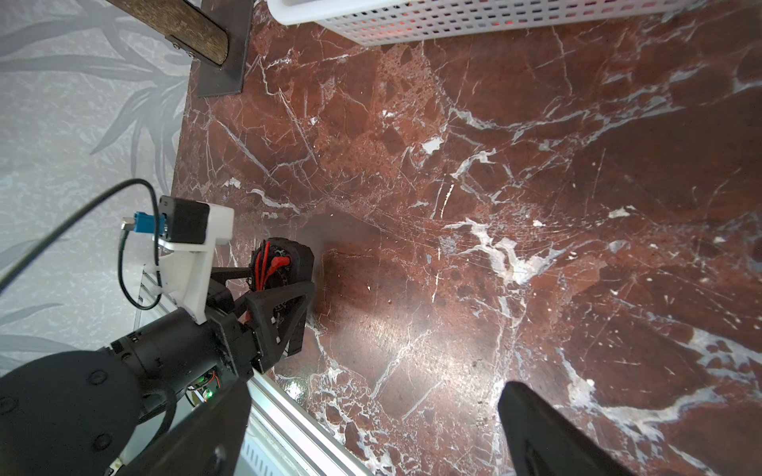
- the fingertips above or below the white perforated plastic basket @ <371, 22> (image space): below
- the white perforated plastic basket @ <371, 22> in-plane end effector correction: 0 cm left; 14 cm up
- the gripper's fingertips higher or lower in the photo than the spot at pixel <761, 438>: higher
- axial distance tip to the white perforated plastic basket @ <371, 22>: 23 cm
